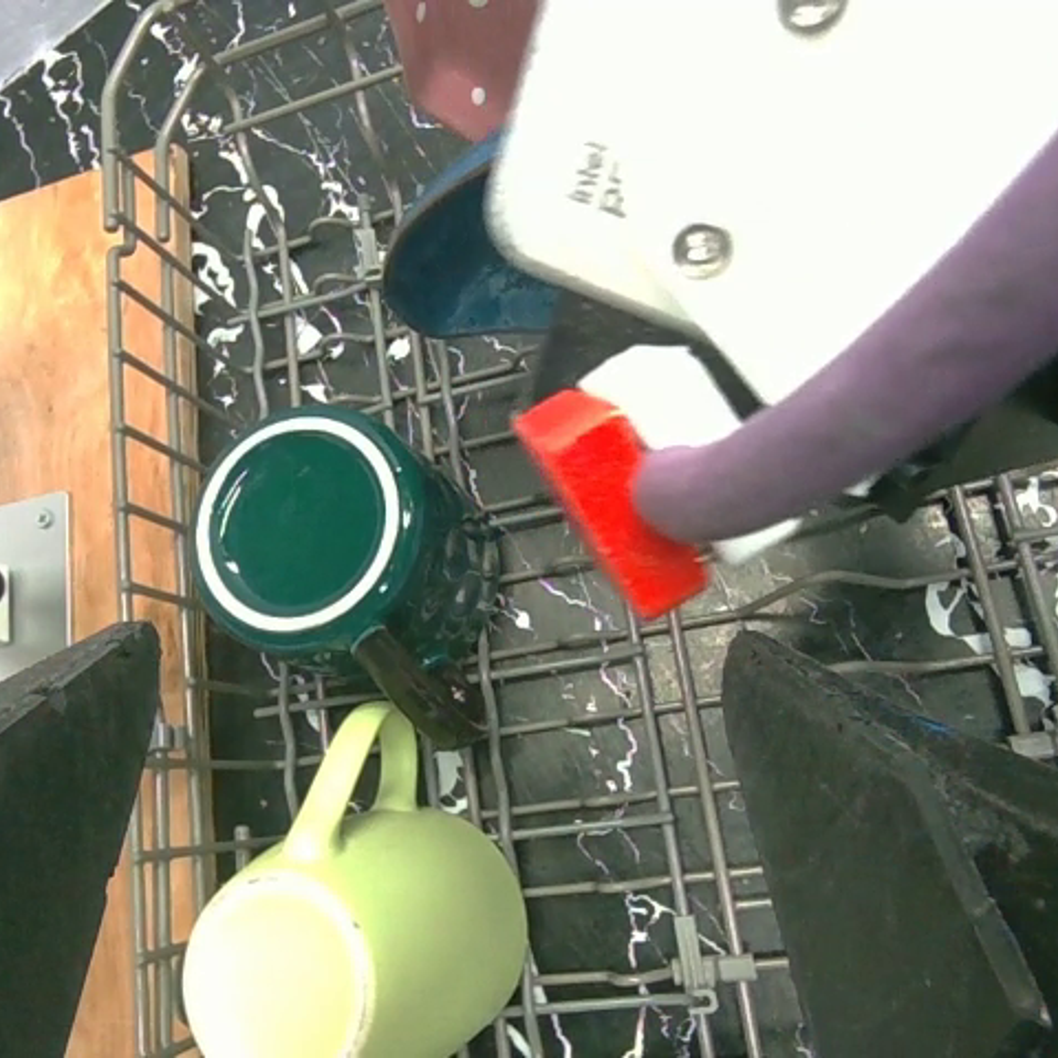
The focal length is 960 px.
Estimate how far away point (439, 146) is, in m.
0.426
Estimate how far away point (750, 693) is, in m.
0.137
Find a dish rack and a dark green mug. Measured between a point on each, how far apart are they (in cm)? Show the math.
Dish rack: pixel (1050, 611), depth ≈ 30.9 cm
Dark green mug: pixel (342, 541), depth ≈ 29.1 cm
Gap across the image ≈ 23.0 cm
Depth gap = 30.9 − 29.1 = 1.8 cm
Total distance = √(gap across the image² + depth gap²) = √(23.0² + 1.8²) = 23.1 cm
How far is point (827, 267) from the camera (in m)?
0.076
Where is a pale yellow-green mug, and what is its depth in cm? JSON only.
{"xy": [355, 953], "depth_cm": 24.1}
